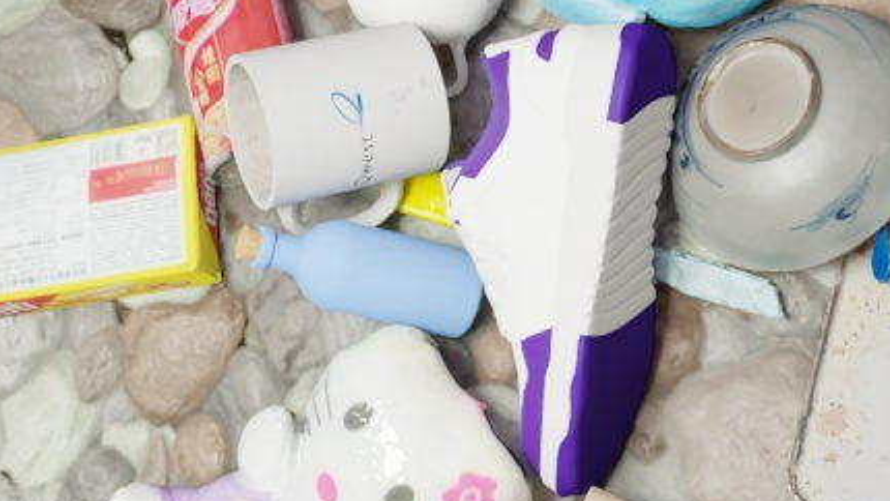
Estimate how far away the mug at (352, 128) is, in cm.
101.9
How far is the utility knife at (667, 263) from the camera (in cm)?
102.7
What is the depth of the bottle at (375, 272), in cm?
100.6
